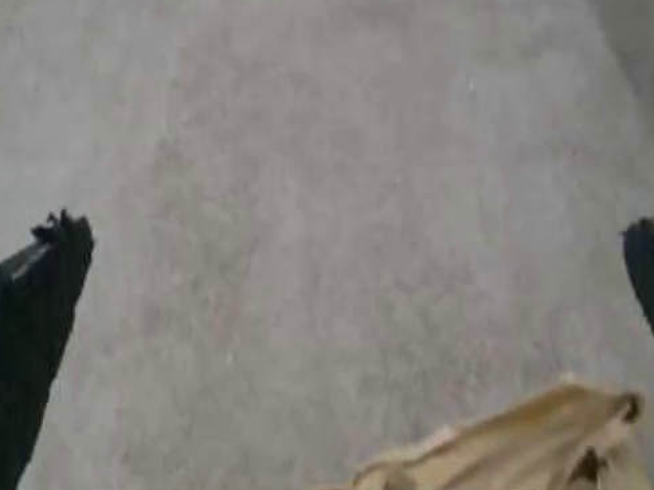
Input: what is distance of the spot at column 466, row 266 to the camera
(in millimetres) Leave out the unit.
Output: 445
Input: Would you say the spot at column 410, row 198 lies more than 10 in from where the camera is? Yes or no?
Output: yes
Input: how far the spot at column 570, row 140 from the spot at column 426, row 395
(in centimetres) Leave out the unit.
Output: 20.5
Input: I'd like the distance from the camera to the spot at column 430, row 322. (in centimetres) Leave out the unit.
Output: 42.4
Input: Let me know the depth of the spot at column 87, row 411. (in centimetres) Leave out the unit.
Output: 41.8
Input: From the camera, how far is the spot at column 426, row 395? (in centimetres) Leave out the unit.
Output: 39.5
